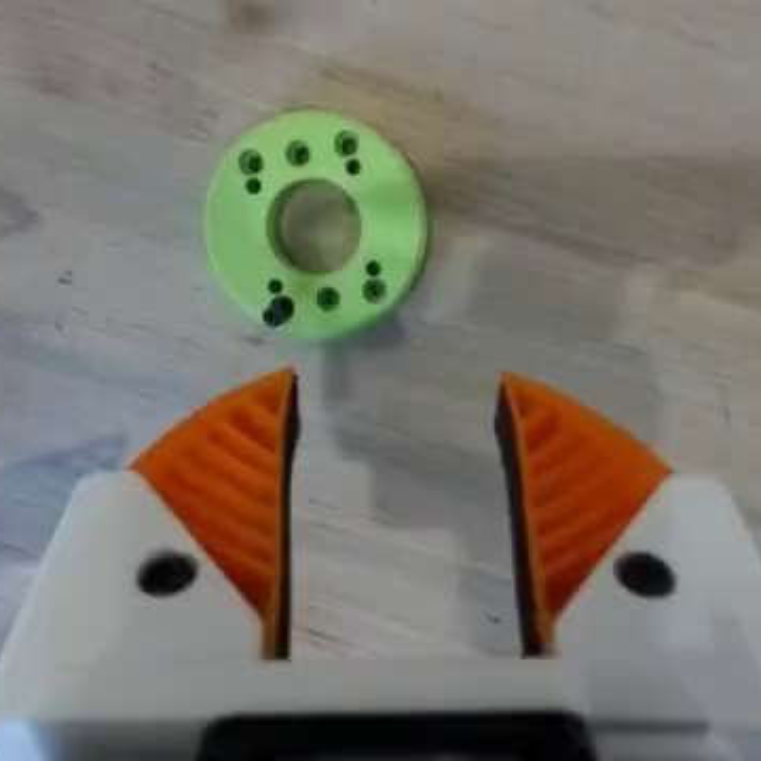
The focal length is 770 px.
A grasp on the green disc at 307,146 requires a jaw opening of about 8.8 cm.
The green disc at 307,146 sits 30.3 cm from the camera.
